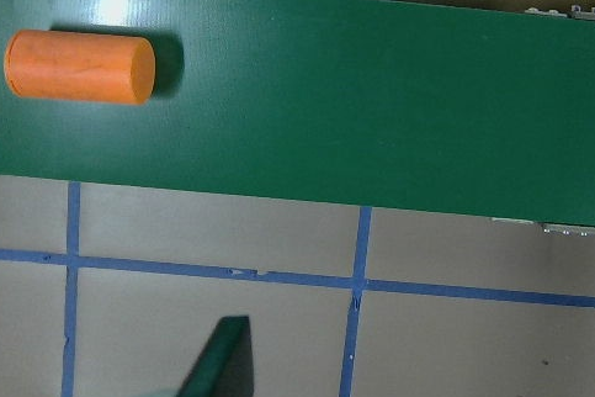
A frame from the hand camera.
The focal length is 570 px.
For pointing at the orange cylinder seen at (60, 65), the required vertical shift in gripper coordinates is up.
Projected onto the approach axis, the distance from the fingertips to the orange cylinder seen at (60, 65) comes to 22.3 centimeters.
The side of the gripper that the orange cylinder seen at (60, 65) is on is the left.
